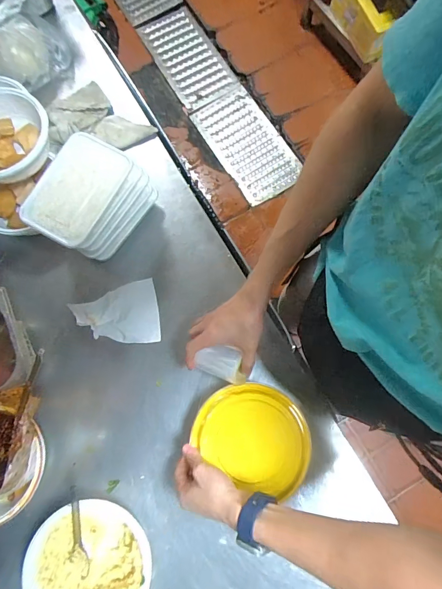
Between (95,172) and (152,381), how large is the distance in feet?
1.123

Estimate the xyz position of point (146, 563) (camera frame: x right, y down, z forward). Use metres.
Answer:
(-0.104, 0.374, 0.504)

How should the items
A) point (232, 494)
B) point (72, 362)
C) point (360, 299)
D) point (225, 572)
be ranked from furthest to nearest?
1. point (72, 362)
2. point (225, 572)
3. point (232, 494)
4. point (360, 299)

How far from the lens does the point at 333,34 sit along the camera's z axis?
1535 millimetres

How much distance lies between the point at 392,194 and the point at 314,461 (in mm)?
447

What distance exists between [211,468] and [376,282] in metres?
0.309

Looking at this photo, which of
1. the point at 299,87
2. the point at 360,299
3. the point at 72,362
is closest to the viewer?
the point at 360,299

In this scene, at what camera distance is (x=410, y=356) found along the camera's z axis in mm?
332

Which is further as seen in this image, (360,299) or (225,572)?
(225,572)

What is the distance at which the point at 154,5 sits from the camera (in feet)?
5.426

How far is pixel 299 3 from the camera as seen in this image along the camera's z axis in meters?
1.589

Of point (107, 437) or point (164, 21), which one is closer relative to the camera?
point (107, 437)

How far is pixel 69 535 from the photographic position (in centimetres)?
54.7

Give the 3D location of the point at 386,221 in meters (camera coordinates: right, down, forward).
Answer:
(0.145, -0.064, 0.319)

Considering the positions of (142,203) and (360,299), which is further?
(142,203)

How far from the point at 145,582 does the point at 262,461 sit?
225 millimetres

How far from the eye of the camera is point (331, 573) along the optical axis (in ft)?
1.120

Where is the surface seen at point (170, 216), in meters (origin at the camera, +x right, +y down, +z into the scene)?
(-0.095, -0.146, 0.680)

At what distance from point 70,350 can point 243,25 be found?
5.513ft

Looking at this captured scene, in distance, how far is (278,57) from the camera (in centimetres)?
170.6

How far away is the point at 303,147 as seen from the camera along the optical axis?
159.0 cm

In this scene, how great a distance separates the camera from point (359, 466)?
57.5 centimetres

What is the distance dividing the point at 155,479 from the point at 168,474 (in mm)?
22
